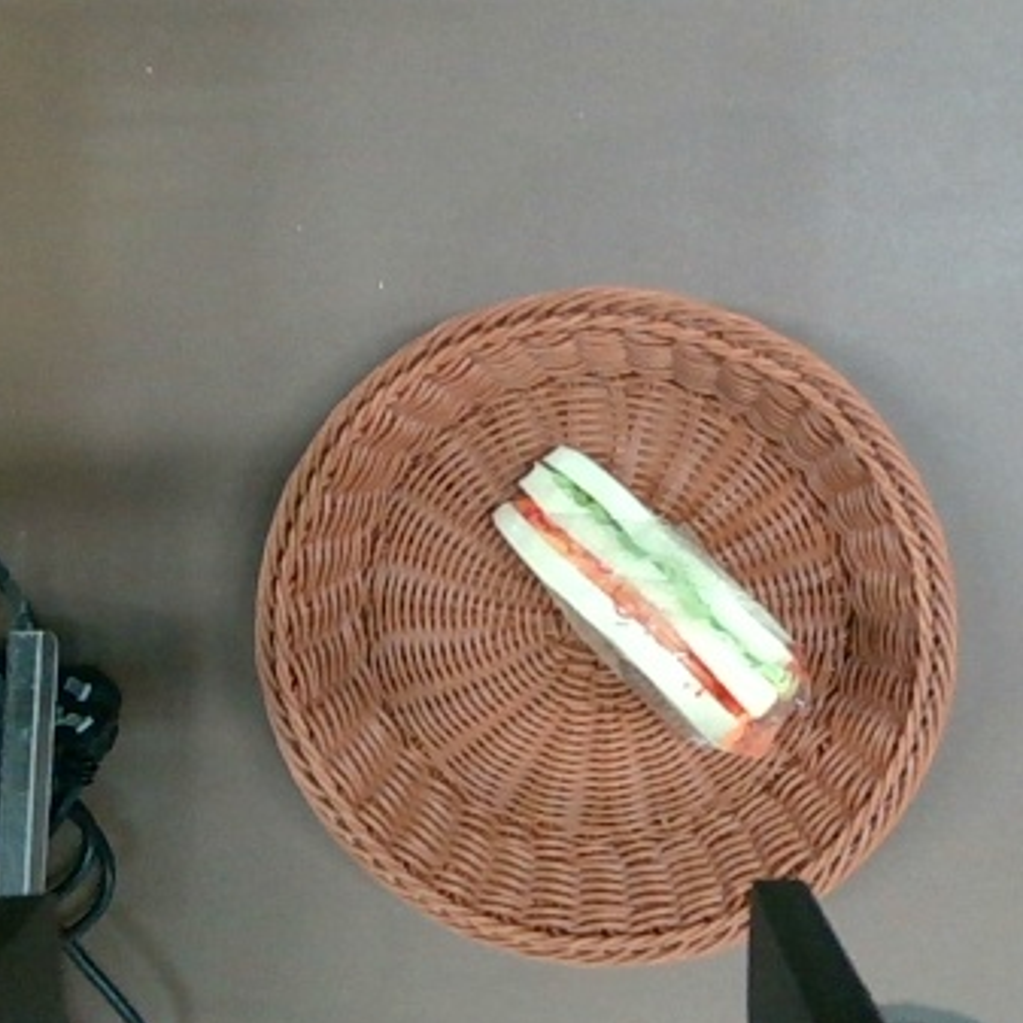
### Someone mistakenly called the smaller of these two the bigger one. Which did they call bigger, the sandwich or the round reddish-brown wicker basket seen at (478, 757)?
the sandwich

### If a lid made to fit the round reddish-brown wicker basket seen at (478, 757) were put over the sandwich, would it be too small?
no

